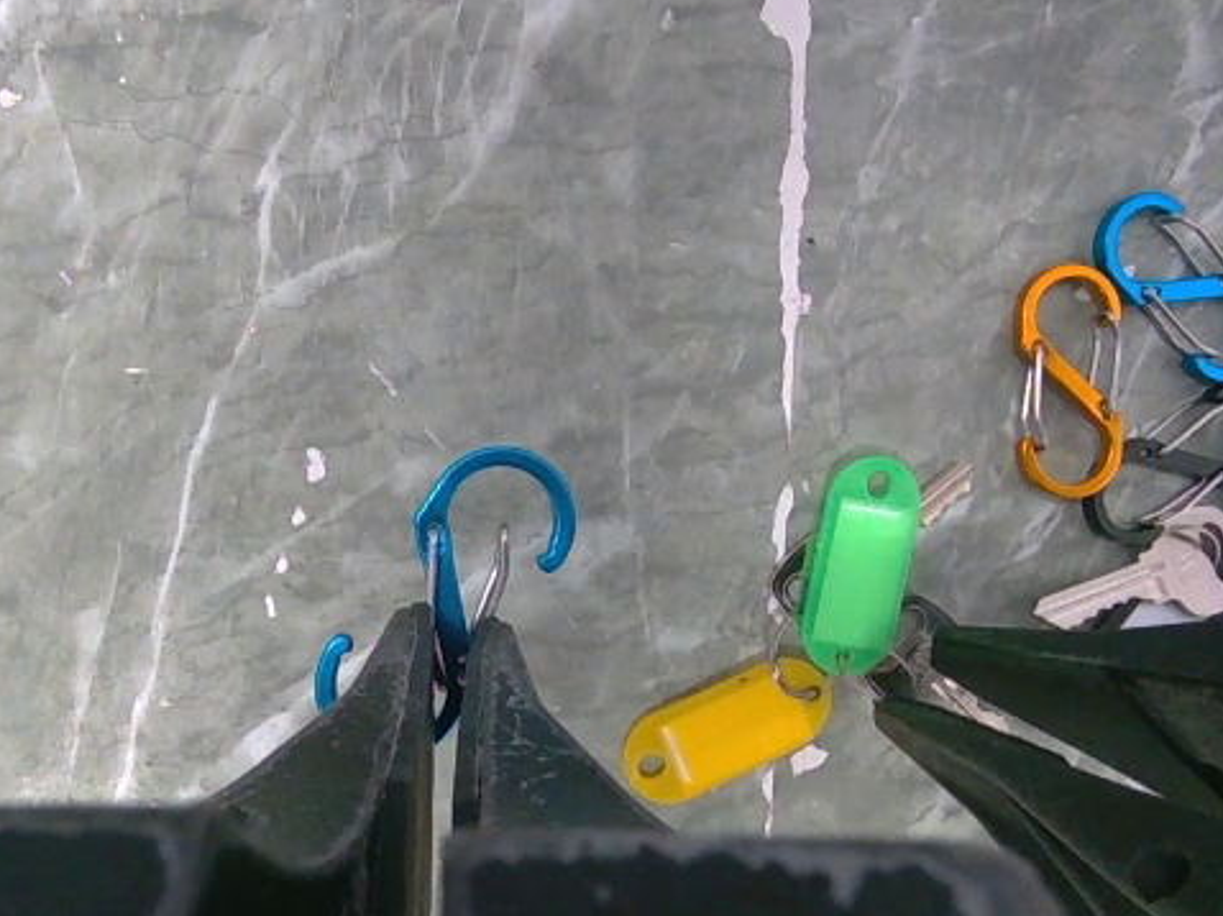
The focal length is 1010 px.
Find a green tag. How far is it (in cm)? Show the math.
Position in the image: (860, 551)
Opposite edges: (835, 675), (880, 457)
Size in the image = √((880 − 835)² + (675 − 457)²) = 223 px
Physical size ≈ 4.9 cm
Depth = focal length × physical size ÷ size in the image = 1010 × 4.9 ÷ 223 = 22.2 cm
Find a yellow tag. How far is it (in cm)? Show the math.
Position in the image: (730, 727)
Opposite edges: (708, 686), (747, 770)
Size in the image = √((747 − 708)² + (770 − 686)²) = 93 px
Physical size ≈ 2.1 cm
Depth = focal length × physical size ÷ size in the image = 1010 × 2.1 ÷ 93 = 22.8 cm
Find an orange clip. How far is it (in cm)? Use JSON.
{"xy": [1050, 364], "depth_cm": 21.7}
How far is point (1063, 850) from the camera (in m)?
0.170
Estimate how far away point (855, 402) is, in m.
0.219
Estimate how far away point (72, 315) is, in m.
0.195
